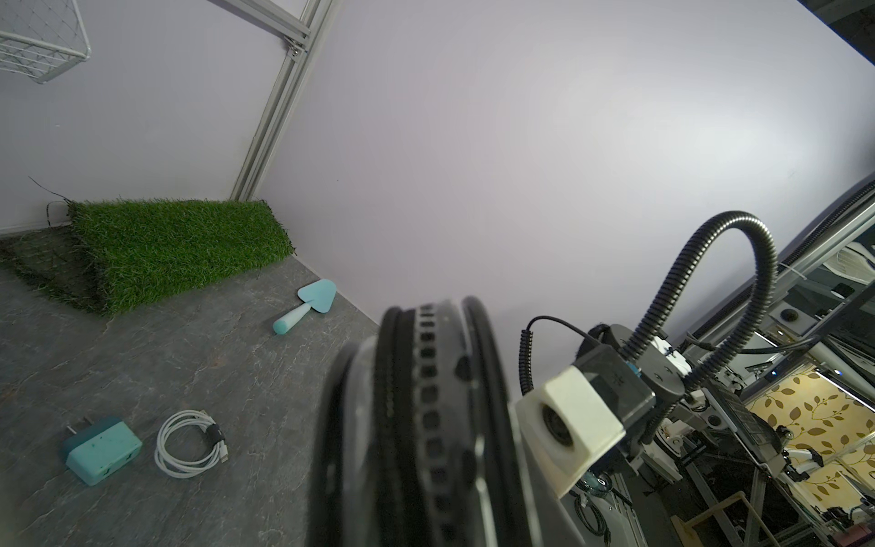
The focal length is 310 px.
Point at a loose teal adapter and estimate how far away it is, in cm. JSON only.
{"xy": [101, 447], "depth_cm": 30.3}
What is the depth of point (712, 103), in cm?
56.9
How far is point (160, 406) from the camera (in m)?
0.38
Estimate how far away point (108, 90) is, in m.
0.43
